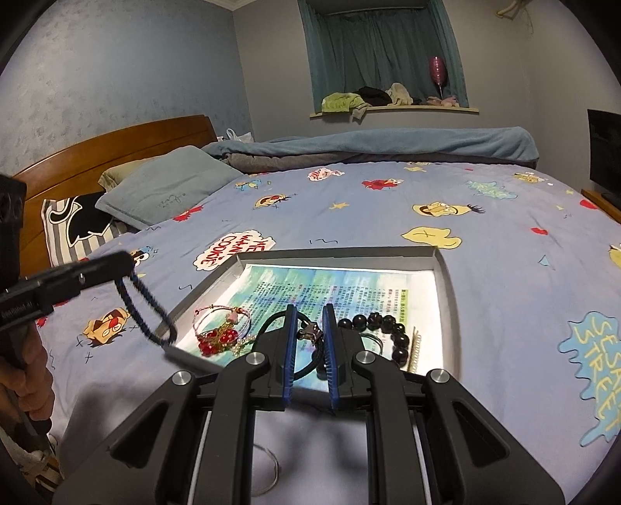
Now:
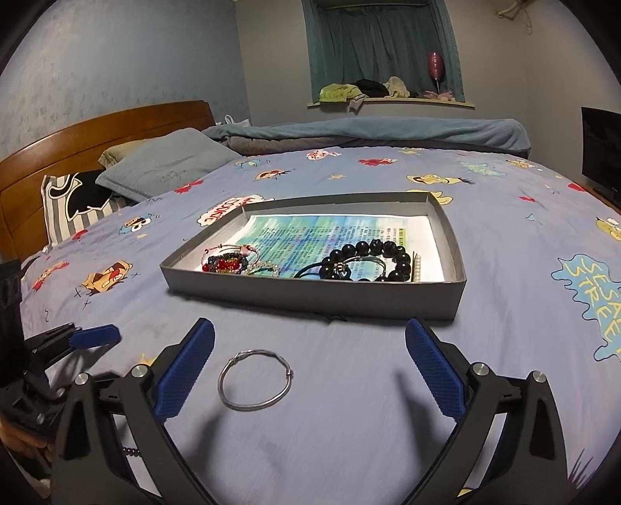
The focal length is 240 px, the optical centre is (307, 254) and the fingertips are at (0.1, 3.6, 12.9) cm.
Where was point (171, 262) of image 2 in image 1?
[165, 326]
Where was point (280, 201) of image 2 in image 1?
[276, 252]
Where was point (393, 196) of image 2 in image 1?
[396, 250]
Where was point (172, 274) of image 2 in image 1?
[166, 344]
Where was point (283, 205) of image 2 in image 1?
[280, 256]
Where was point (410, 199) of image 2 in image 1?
[415, 253]
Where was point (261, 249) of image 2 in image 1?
[255, 311]
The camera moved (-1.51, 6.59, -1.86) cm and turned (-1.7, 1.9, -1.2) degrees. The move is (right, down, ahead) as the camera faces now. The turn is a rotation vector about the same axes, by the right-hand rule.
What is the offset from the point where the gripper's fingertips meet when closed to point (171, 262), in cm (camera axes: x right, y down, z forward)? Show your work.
In image 1: (165, 326)
Lens distortion: too large to triangulate
Estimated depth ≈ 25.0 cm
Right of the camera ≈ -16.1 cm
Down from the camera ≈ 0.8 cm
From the fingertips = (right, down, depth) - fingertips = (-16.1, 0.8, 25.0) - (0.1, 3.6, 12.9) = (-16.2, -2.8, 12.1) cm
Between the fingers? no
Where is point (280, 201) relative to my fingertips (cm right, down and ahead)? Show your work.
In image 1: (276, 252)
Lens distortion: small
Without the rotation = (276, 252) rotated by (1.7, -1.9, 1.2) degrees = (268, 244)
Shift in y = 244 - 201 = 43 px
Pixels from centre = 244 - 254 = -10 px
Depth = (focal length · move down - pixels from centre · move ahead) / shift = (240 · 6.59 - (-10) · (-1.86)) / 43 = (1581.6 - 18.6) / 43 = 1563 / 43 = 36.3 cm
Right of the camera ≈ -4.3 cm
Down from the camera ≈ -8.3 cm
From the fingertips = (right, down, depth) - fingertips = (-4.3, -8.3, 36.3) - (0.1, 3.6, 12.9) = (-4.4, -11.9, 23.4) cm
Between the fingers? no
